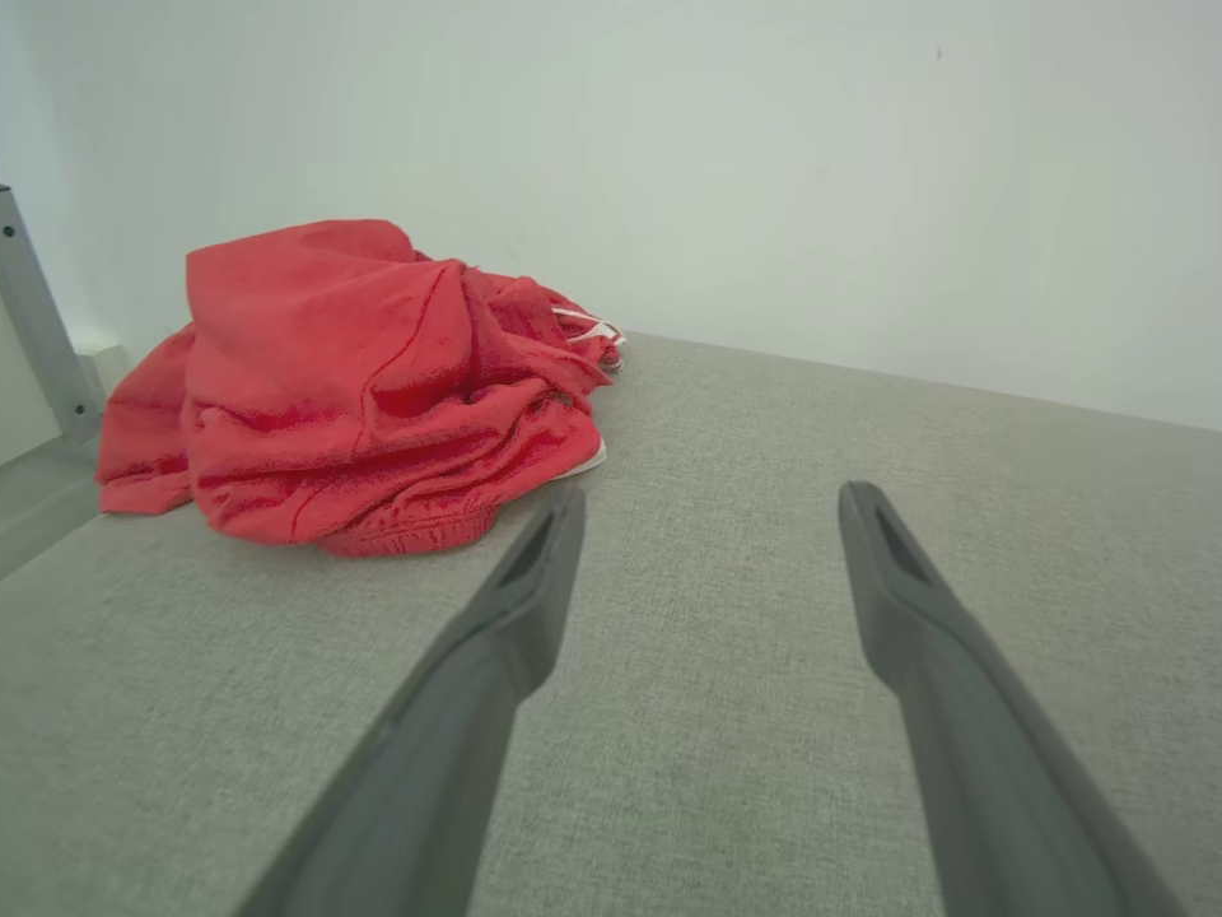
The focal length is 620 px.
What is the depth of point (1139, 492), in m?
0.357
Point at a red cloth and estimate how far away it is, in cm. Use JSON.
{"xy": [362, 403], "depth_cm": 23.7}
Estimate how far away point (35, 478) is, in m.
0.754
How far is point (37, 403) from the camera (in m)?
0.727
